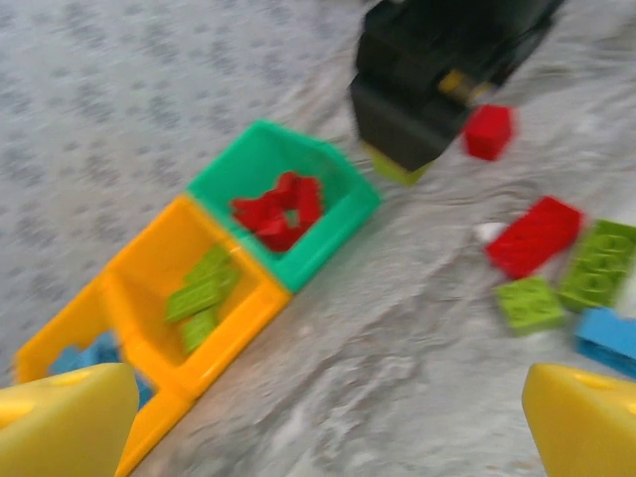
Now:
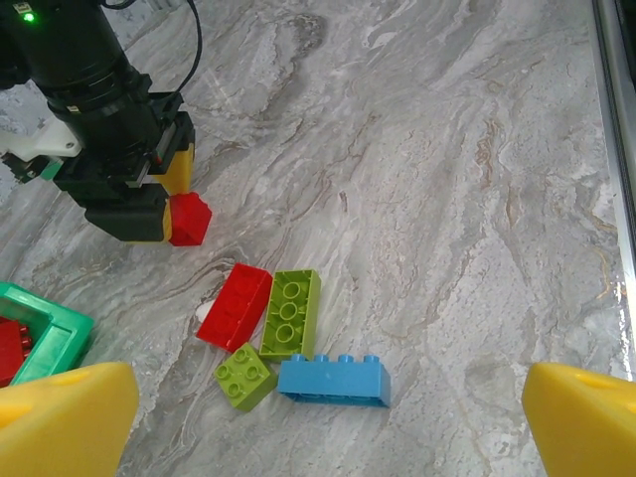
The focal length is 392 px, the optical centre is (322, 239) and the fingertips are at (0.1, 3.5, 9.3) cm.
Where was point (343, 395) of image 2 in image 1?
out of view
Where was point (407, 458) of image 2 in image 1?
out of view
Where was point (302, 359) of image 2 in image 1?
[617, 316]
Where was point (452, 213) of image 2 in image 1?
out of view
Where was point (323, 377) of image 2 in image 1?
out of view
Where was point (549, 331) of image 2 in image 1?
out of view
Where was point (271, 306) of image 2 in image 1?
[580, 251]
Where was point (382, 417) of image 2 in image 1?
out of view
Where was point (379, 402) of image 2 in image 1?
out of view
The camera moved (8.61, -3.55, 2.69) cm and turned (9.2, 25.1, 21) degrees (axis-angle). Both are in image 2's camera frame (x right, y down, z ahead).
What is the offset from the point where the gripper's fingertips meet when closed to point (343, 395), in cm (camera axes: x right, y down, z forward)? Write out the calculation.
Match in image 1: out of view, so can't triangulate
Estimated depth ~ 22.1 cm
Right of the camera = (x - centre x) * depth / focal length = (343 - 322) * 22.1 / 392 = 1.2 cm
Down from the camera = (y - centre y) * depth / focal length = (395 - 239) * 22.1 / 392 = 8.8 cm
From the fingertips = (right, down, depth) - fingertips = (1.2, 8.8, 22.1) - (0.1, 3.5, 9.3) = (1.1, 5.3, 12.8) cm
Between the fingers? no
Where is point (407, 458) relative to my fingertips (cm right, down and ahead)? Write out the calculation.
Match in image 1: out of view, so can't triangulate
Estimated depth ~ 22.1 cm
Right of the camera ~ 4.9 cm
Down from the camera ~ 12.5 cm
From the fingertips = (right, down, depth) - fingertips = (4.9, 12.5, 22.1) - (0.1, 3.5, 9.3) = (4.8, 9.0, 12.8) cm
Between the fingers? no
